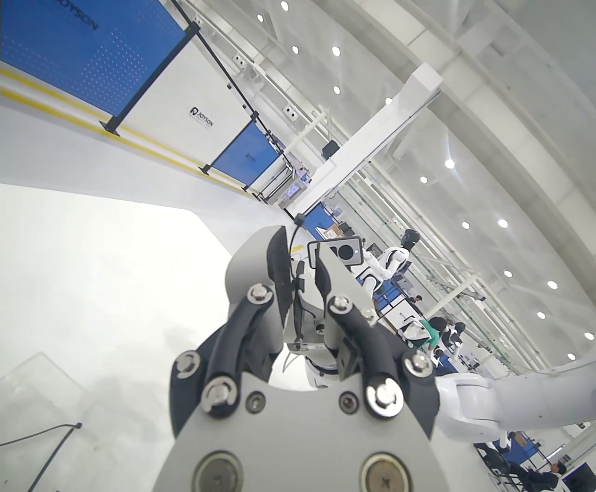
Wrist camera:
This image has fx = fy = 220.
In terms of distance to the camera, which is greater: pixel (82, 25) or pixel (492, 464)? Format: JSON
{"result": "pixel (492, 464)"}
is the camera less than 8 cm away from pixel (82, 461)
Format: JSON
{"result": false}
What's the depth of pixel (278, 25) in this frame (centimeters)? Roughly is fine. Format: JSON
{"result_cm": 447}
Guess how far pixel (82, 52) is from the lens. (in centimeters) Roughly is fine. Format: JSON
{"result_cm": 139}
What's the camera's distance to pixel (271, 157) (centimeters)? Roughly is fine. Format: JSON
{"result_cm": 432}
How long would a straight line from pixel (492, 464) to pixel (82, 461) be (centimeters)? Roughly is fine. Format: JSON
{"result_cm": 582}
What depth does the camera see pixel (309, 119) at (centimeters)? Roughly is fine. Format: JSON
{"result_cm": 538}
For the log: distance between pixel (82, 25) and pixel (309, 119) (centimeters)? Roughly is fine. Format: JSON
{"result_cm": 470}
